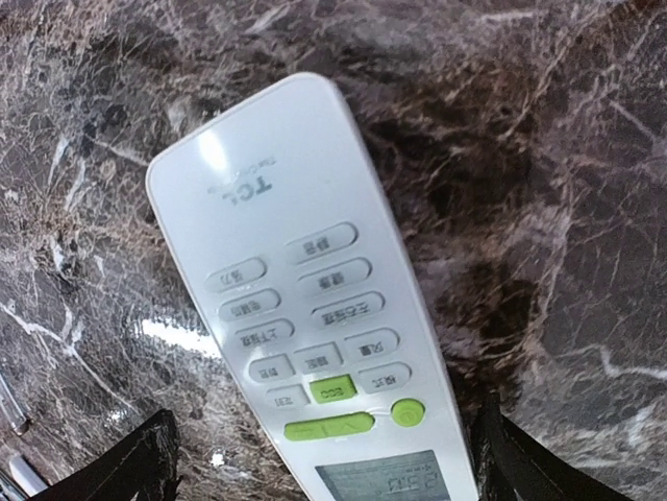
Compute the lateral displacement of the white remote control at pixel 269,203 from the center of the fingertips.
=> I'd say 0.5 inches left.
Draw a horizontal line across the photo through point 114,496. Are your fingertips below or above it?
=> The fingertips appear above point 114,496 in the photo.
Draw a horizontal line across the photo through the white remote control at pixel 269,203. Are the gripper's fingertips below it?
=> Yes.
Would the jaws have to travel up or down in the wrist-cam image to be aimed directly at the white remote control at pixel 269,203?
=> Direction: up.
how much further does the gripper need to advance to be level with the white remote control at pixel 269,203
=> About 0.4 inches, forward only.
